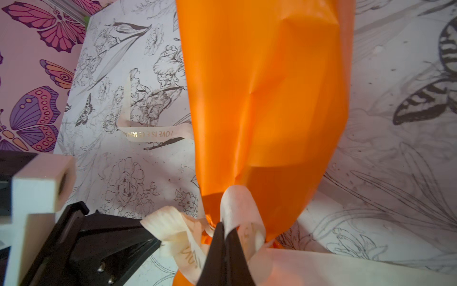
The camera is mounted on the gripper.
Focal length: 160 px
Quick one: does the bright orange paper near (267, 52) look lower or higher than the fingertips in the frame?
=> higher
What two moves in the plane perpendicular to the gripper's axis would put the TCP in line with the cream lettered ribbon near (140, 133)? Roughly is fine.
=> left: 15 cm, down: 3 cm
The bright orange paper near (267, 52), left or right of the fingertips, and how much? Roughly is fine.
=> right: 3 cm
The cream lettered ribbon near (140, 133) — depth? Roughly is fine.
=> approx. 29 cm
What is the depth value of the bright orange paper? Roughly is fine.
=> approx. 10 cm
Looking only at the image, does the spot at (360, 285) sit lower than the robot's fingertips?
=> yes
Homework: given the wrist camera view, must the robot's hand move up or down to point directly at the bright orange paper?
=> up
